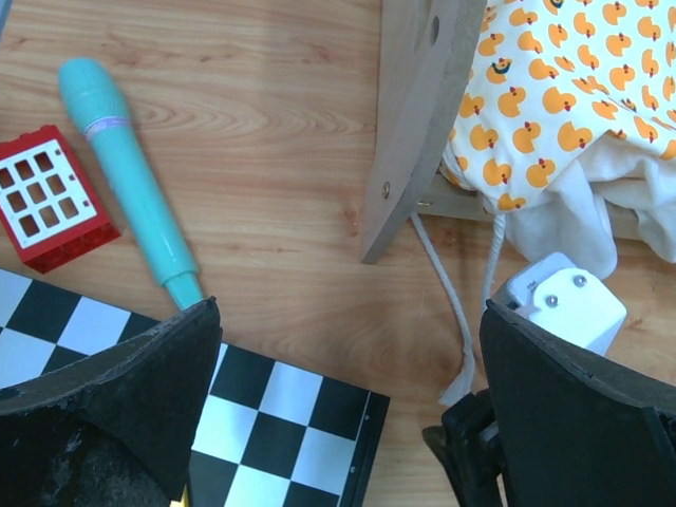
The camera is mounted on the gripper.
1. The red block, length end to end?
Around 10.1 cm, longest side.
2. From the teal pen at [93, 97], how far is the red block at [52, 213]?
roughly 9.8 cm
